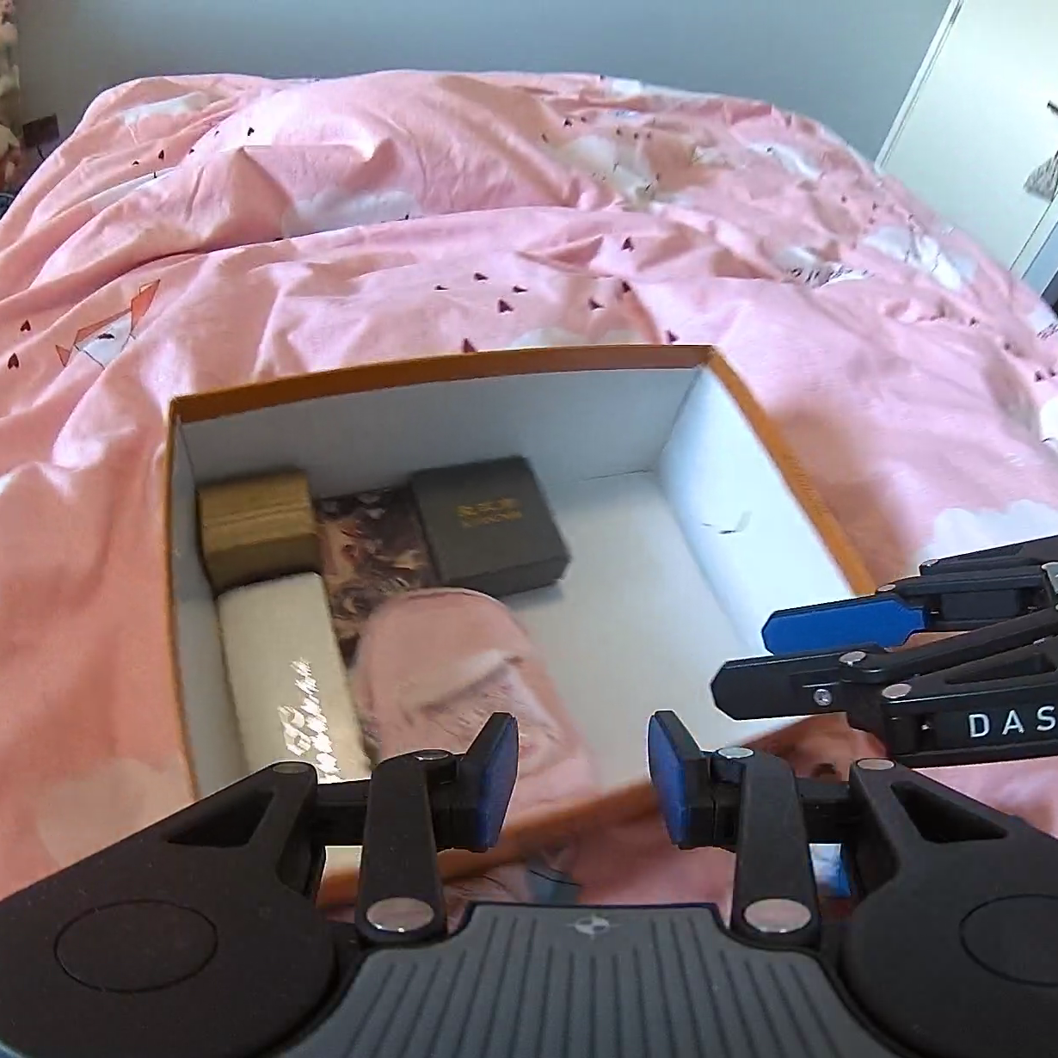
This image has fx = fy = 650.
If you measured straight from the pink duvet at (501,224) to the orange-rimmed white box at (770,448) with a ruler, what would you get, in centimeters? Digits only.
36.1
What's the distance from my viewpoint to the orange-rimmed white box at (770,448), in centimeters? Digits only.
32.9
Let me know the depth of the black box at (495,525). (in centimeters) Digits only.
34.1
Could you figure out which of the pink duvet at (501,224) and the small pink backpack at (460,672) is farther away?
pink duvet
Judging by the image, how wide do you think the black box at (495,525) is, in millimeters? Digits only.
73
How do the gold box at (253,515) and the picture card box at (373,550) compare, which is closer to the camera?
gold box
